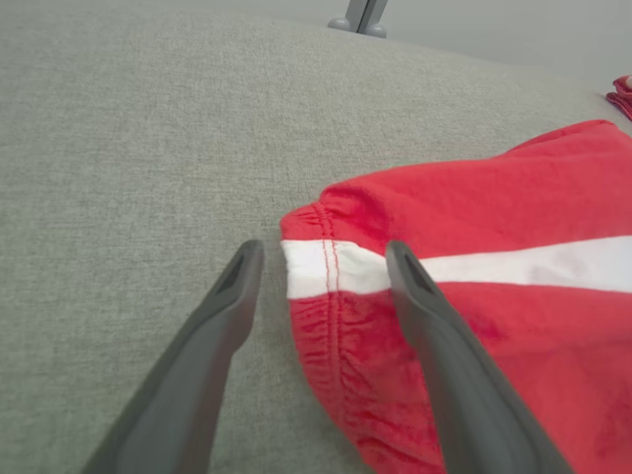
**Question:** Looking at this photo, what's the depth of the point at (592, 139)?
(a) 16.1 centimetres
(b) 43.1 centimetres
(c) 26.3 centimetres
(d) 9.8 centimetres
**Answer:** a

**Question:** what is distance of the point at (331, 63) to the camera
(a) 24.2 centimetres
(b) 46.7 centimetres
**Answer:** a

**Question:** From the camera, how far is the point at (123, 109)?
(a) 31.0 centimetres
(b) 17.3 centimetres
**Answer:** b

